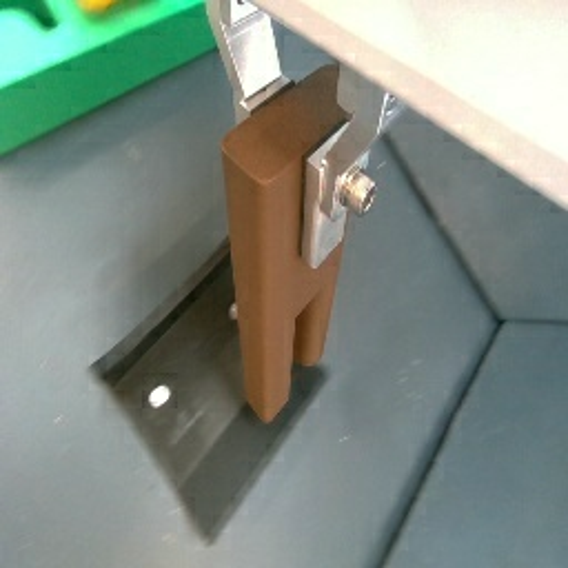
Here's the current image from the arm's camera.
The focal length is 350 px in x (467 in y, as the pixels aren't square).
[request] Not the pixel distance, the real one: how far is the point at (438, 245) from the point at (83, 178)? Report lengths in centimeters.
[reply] approximately 34.8 cm
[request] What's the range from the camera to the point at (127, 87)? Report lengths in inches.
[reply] approximately 11.4 in
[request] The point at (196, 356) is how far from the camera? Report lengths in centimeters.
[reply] approximately 26.3 cm
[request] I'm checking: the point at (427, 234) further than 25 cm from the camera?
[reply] yes
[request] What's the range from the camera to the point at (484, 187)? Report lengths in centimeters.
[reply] approximately 35.6 cm
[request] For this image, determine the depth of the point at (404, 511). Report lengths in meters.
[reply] approximately 0.302 m
